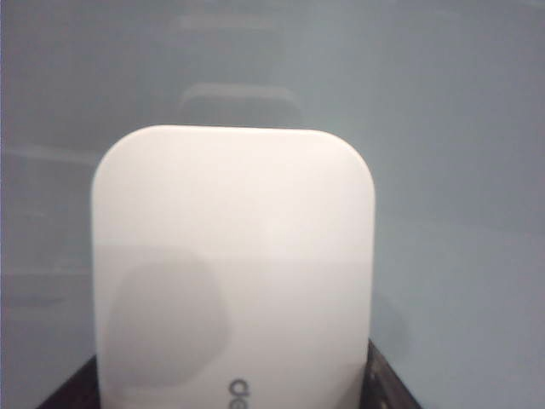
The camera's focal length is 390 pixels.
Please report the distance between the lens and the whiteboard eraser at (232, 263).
~9 centimetres

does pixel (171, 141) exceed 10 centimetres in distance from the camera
No

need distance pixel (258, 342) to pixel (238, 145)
~5 centimetres

